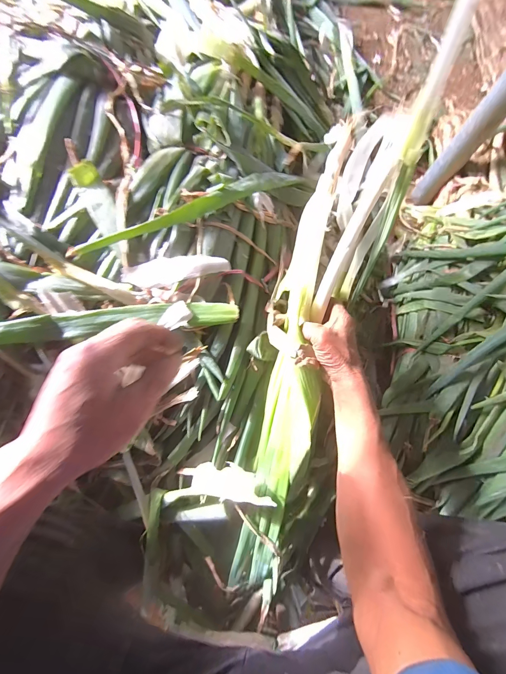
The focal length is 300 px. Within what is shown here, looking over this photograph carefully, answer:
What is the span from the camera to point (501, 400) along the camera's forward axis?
503 mm

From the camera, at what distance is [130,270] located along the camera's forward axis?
44.8 centimetres

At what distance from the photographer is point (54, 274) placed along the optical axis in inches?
16.97

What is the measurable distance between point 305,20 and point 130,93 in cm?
69.9

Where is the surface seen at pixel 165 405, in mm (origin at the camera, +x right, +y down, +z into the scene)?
(-139, 109, 476)

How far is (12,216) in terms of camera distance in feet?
1.379

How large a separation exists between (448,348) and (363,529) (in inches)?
16.04

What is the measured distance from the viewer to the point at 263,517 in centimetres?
45.8

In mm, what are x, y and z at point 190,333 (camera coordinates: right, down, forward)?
(-96, -5, 457)

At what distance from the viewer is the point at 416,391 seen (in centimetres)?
58.9

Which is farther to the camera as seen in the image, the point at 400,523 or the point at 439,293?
the point at 439,293

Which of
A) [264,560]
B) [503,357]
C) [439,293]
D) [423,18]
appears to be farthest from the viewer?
[423,18]

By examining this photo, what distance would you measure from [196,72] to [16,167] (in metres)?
0.369

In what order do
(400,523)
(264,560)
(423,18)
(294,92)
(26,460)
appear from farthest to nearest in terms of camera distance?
(423,18)
(294,92)
(264,560)
(400,523)
(26,460)

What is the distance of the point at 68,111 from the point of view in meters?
0.492

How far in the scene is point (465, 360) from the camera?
19.91 inches

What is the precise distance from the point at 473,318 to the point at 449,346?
0.068 metres

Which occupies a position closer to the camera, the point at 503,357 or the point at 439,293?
the point at 503,357

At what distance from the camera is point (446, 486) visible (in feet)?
1.846

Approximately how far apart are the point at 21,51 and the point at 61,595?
0.801 m

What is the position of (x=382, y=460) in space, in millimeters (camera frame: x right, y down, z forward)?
(148, 141, 344)

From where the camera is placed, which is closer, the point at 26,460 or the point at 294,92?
the point at 26,460

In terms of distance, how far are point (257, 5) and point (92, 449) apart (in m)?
1.171
